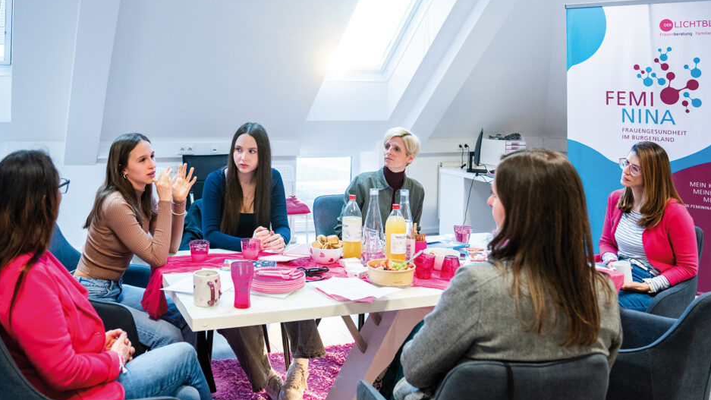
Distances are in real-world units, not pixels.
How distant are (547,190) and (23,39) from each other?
11.6ft

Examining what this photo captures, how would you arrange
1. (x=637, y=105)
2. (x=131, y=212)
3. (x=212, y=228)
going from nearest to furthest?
(x=131, y=212)
(x=212, y=228)
(x=637, y=105)

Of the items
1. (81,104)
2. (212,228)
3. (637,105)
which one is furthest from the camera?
(81,104)

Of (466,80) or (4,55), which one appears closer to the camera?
(4,55)

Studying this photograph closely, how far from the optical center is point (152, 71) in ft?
14.2

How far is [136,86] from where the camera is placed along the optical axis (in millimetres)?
4413

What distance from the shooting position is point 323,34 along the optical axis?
4.38 m

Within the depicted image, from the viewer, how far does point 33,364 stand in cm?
156

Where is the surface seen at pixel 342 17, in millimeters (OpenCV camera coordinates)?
(-86, -1217, 4276)

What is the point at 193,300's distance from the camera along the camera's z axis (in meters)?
2.01

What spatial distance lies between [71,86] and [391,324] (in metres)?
2.86

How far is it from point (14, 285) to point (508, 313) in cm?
116

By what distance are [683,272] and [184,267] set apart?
2048 millimetres

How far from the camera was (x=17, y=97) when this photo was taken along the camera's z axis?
4.20m

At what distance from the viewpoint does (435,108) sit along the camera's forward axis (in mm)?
5183

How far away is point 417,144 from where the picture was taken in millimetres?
3293

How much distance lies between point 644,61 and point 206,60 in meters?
2.74

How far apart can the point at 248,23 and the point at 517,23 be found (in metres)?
2.04

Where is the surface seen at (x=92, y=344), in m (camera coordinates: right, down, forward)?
(-0.72, 0.40, 1.75)

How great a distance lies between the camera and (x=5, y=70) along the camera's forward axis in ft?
14.1

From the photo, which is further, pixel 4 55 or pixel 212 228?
pixel 4 55

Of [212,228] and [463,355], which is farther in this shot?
[212,228]

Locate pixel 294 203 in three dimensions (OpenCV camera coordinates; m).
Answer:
(-0.46, 0.03, 4.83)
